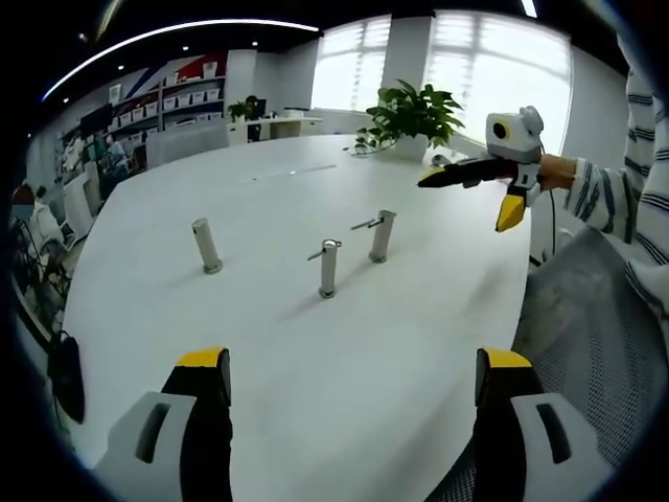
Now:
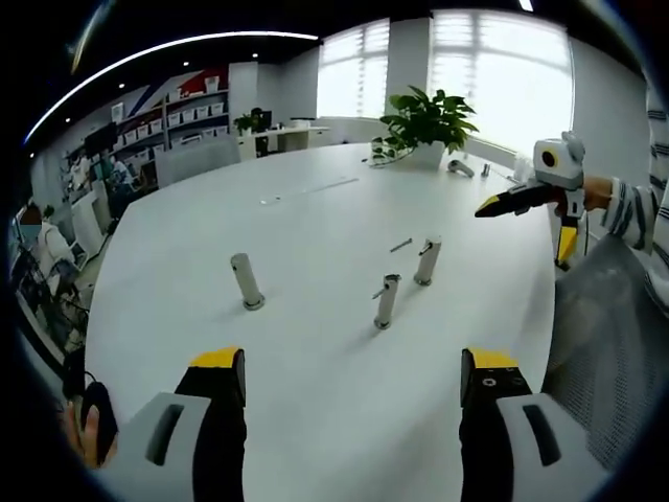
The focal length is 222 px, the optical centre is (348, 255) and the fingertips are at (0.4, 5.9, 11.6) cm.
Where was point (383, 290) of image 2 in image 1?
[319, 253]
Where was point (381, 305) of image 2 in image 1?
[323, 273]
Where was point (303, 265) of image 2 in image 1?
[264, 237]
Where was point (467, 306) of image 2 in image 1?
[420, 284]
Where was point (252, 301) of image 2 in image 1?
[210, 266]
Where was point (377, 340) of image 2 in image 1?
[319, 308]
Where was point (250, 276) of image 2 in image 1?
[210, 241]
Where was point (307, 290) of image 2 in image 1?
[263, 259]
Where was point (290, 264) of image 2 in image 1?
[252, 236]
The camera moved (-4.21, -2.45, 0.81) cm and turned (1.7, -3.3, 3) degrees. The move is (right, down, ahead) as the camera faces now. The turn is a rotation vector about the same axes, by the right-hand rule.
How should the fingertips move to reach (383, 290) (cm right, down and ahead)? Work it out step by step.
Same point in image 1: (319, 253)
Lens distortion: small
Without the rotation = (319, 253) rotated by (-1.7, 3.3, -3) degrees = (332, 261)
Shift in x = 332 − 383 = -51 px
Pixels from centre = 332 − 348 = -16 px
Depth = (focal length × move right − pixels from centre × move ahead) ÷ shift = (222 × (-4.21) − (-16) × 0.81) ÷ (-51) = (-934.62 − (-12.96)) ÷ (-51) = -921.66 ÷ (-51) = 18.1 cm
Right of the camera = (x − centre x) × depth ÷ focal length = (383 − 348) × 18.1 ÷ 222 = 2.9 cm
Down from the camera = (y − centre y) × depth ÷ focal length = (290 − 255) × 18.1 ÷ 222 = 2.9 cm
From the fingertips = (right, down, depth) − fingertips = (2.9, 2.9, 18.1) − (0.4, 5.9, 11.6) = (2.5, -3.0, 6.5) cm
Is that point where the fingertips would close? no
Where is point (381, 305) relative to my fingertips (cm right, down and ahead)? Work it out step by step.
Same point in image 1: (323, 273)
Lens distortion: small
Without the rotation = (323, 273) rotated by (-1.7, 3.3, -3) degrees = (337, 280)
Shift in x = 337 − 381 = -44 px
Pixels from centre = 337 − 348 = -11 px
Depth = (focal length × move right − pixels from centre × move ahead) ÷ shift = (222 × (-4.21) − (-11) × 0.81) ÷ (-44) = (-934.62 − (-8.91)) ÷ (-44) = -925.71 ÷ (-44) = 21.0 cm
Right of the camera ≈ 3.1 cm
Down from the camera ≈ 4.9 cm
From the fingertips = (right, down, depth) − fingertips = (3.1, 4.9, 21.0) − (0.4, 5.9, 11.6) = (2.7, -1.0, 9.4) cm
Is that point where the fingertips would close? no
